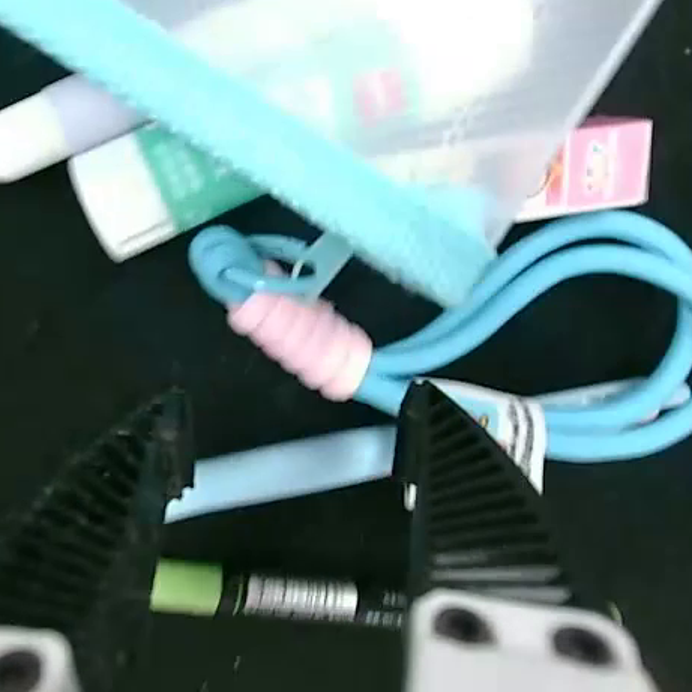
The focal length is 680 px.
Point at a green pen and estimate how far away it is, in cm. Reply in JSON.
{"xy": [257, 590], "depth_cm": 16.6}
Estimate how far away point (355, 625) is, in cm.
18.6
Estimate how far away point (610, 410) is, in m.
0.155
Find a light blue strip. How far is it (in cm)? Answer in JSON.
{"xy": [279, 472], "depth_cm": 16.2}
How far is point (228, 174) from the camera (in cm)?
12.8
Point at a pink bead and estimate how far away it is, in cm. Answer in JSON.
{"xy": [302, 346], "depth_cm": 13.9}
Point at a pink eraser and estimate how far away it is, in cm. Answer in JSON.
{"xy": [595, 168], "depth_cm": 13.3}
